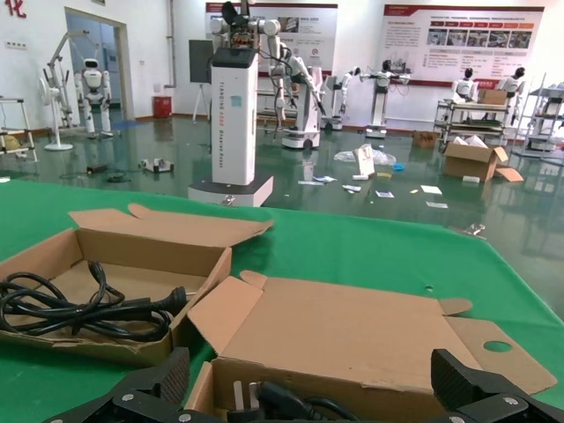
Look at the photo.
### Tell me which of the point at [78, 319] and the point at [136, 132] is more distant from the lens. Tell me briefly.
The point at [136, 132] is the more distant one.

### Judging from the image, how far is the point at [488, 75] from the point at [445, 280]? Tell me briefly.
It comes to 277.5 in.

### Estimate the camera's range to the point at [338, 124]. Tell me briefly.
It's roughly 269.9 in from the lens.

